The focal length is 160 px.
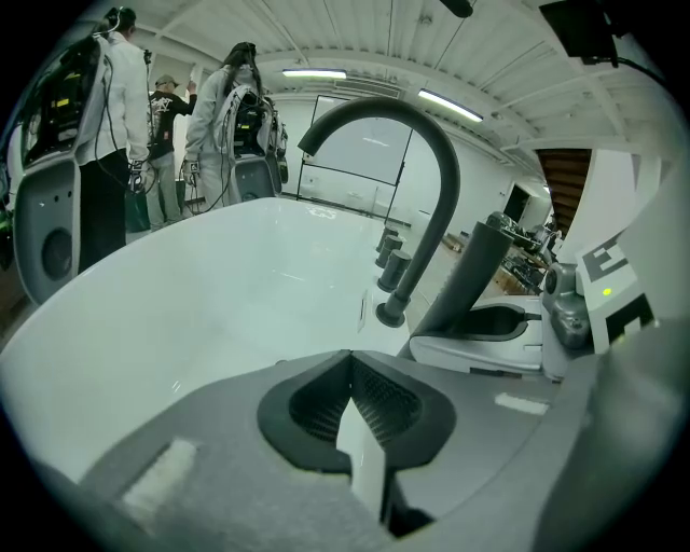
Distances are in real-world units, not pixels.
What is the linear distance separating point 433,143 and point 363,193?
362.8cm

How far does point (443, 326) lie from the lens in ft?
0.391

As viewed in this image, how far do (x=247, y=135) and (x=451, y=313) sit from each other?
47.97 inches

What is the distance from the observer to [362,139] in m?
1.548

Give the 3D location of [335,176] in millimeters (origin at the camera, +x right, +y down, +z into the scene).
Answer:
(-257, -2125, 3226)

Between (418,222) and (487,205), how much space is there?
1986 mm

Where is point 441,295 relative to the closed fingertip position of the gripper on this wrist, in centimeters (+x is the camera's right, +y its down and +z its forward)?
(6.7, -3.6, 0.9)

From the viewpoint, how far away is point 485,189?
2.956 m

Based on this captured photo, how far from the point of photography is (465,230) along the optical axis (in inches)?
139.61

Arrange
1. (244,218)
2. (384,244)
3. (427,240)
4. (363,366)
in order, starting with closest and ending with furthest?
(363,366)
(427,240)
(384,244)
(244,218)

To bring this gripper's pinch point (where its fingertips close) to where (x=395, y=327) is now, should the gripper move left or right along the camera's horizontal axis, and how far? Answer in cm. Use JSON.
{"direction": "right", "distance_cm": 7.0}

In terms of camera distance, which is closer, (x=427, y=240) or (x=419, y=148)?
(x=427, y=240)

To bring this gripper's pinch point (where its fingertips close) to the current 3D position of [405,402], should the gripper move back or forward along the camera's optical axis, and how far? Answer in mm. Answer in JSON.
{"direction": "back", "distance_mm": 53}

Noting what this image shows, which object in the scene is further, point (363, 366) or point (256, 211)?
point (256, 211)

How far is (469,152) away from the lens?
2633mm

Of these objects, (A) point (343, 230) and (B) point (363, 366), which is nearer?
(B) point (363, 366)

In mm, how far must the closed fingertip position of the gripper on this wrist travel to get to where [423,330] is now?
61

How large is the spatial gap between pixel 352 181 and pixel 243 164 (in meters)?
2.965

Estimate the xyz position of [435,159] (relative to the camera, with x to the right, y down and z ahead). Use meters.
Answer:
(1.900, -2.507, 2.865)

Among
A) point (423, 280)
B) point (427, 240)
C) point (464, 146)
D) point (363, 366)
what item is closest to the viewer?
point (363, 366)

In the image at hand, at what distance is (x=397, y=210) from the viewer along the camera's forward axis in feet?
11.739

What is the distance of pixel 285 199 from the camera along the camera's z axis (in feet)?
2.849

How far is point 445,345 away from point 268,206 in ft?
2.845

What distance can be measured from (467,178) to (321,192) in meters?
3.394

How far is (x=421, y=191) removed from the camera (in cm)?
326.7

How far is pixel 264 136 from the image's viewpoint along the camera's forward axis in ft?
2.494

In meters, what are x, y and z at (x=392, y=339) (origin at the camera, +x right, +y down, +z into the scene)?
(0.070, 0.101, 0.238)
